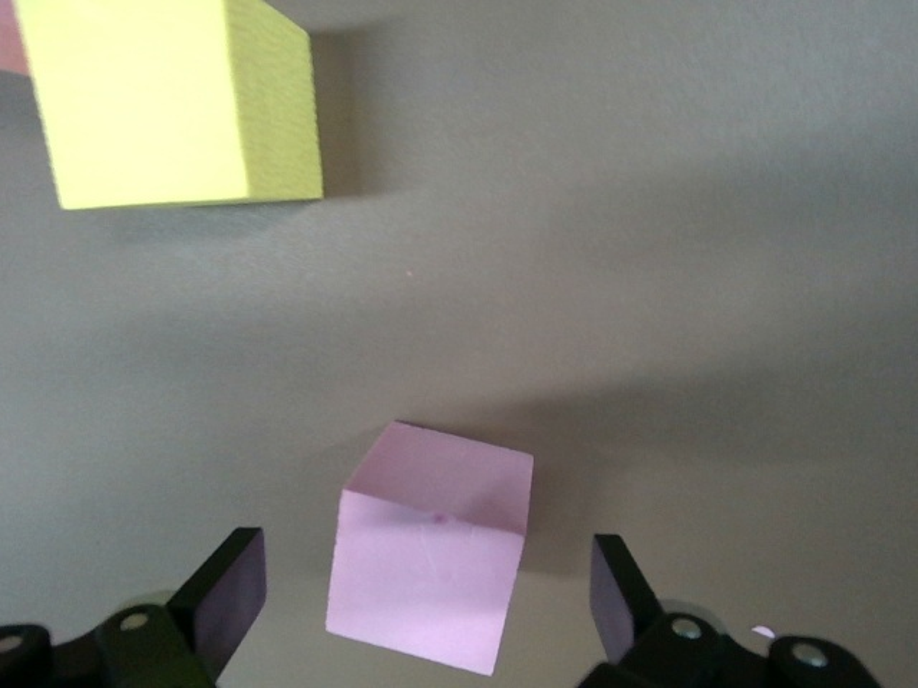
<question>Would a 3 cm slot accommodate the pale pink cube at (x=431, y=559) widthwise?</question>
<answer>no</answer>
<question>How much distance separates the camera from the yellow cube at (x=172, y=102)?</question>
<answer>Its depth is about 15.6 cm.</answer>
